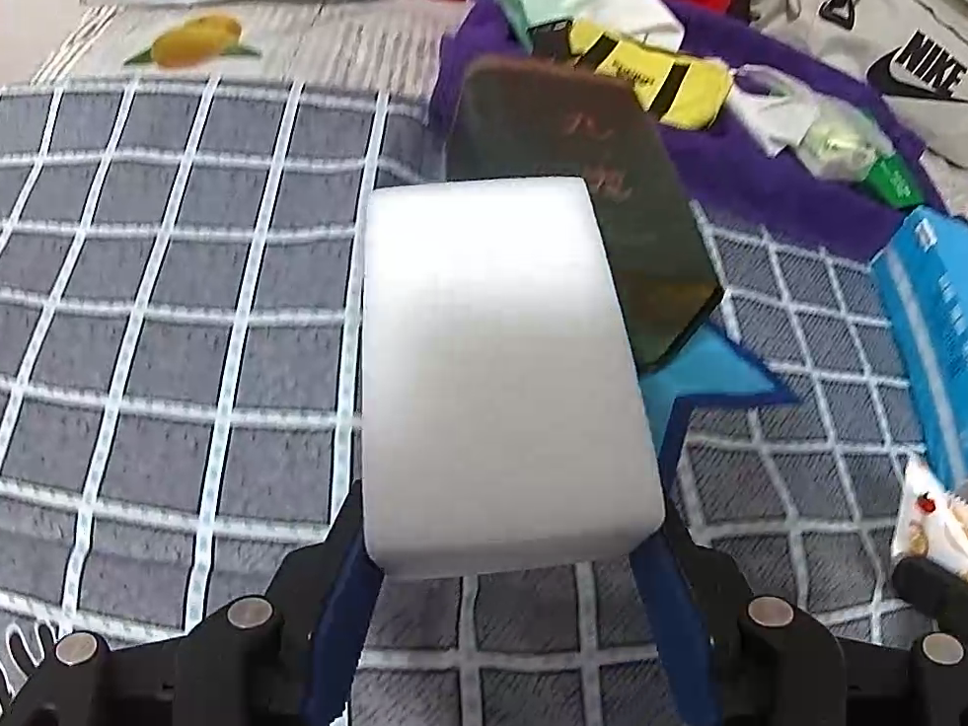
The white foam block at [509, 451] measures 49 millimetres across.
Seen from the camera, the white foam block at [509, 451] lies at a depth of 99 millimetres.
The distance from the camera to the purple towel at [723, 166] comes out to 286 millimetres.
